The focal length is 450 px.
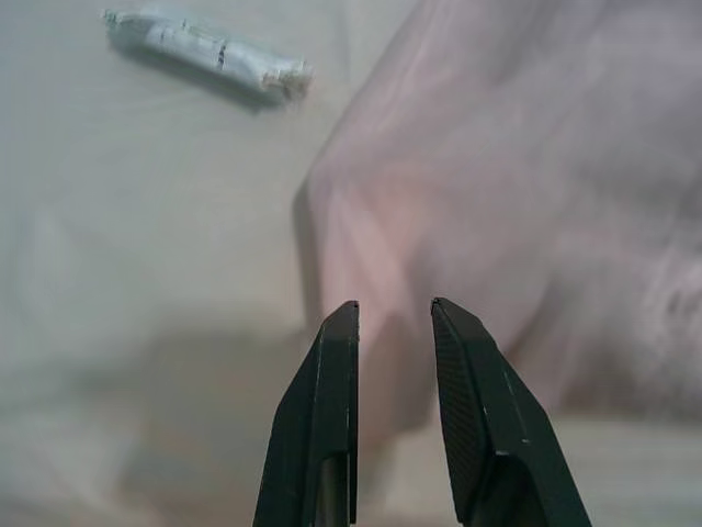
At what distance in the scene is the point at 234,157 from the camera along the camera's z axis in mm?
220

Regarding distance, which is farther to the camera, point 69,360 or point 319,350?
point 69,360

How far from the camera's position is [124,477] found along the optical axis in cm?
16.4

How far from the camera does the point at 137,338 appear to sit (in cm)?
17.9

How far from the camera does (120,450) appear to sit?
166 mm

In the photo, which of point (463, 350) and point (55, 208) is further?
point (55, 208)

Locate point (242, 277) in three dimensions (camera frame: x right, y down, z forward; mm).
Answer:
(-46, 9, 188)

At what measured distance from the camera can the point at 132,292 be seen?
7.43 inches

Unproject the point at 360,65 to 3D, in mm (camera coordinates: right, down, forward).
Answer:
(5, -105, 244)

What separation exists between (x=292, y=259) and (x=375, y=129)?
2.76 inches

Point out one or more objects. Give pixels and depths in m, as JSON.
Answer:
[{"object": "wrapper", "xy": [207, 45], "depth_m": 0.245}]

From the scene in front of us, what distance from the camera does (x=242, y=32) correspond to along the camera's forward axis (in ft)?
0.869

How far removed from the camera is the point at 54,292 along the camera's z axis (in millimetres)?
191

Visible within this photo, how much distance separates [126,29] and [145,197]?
0.126m

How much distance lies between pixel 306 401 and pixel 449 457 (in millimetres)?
32

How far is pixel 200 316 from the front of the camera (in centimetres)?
18.2

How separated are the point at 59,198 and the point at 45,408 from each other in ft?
0.330

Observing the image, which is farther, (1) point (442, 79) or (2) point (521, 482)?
(1) point (442, 79)
